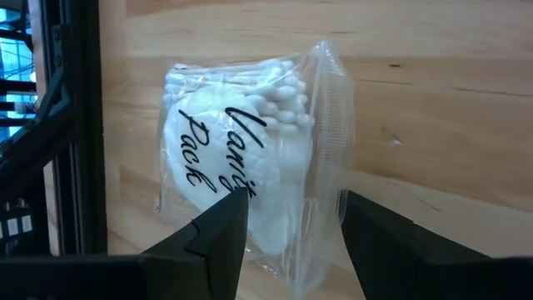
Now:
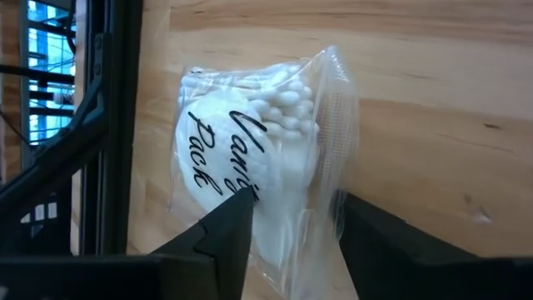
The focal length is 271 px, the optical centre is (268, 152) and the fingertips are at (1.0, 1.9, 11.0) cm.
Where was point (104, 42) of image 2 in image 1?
[62, 34]
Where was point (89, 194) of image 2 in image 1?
[63, 183]
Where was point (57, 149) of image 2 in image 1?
[24, 142]
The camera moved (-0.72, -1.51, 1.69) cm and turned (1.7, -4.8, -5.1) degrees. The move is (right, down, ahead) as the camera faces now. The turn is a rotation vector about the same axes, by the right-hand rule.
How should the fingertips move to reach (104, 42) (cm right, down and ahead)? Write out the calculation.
In image 1: (62, 34)
Lens distortion: small
Corrected for the turn = (62, 34) rotated by (-1.7, 4.8, 5.1) degrees = (108, 34)
Shift in y = 34 − 42 = -8 px, too small to triangulate
Depth by eye ≈ 20.5 cm
Right of the camera ≈ -12.6 cm
Down from the camera ≈ -8.4 cm
Offset = (right, down, depth) − fingertips = (-12.6, -8.4, 20.5) − (1.0, 1.9, 11.0) = (-13.6, -10.3, 9.5) cm
If I closed now, would that point be between the fingertips? no
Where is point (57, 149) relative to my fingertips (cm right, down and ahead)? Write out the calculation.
In image 1: (24, 142)
Lens distortion: small
Corrected for the turn = (24, 142) rotated by (-1.7, 4.8, 5.1) degrees = (64, 131)
Shift in y = 131 − 149 = -18 px
Pixels from centre = 131 − 152 = -21 px
Depth = (focal length × move down − pixels from centre × move ahead) ÷ shift = (271 × (-1.51) − (-21) × 1.69) ÷ (-18) = (-409.21 − (-35.49)) ÷ (-18) = -373.72 ÷ (-18) = 20.8 cm
Right of the camera ≈ -16.5 cm
Down from the camera ≈ -0.2 cm
Offset = (right, down, depth) − fingertips = (-16.5, -0.2, 20.8) − (1.0, 1.9, 11.0) = (-17.5, -2.1, 9.8) cm
If I closed now, would that point be between the fingertips? no
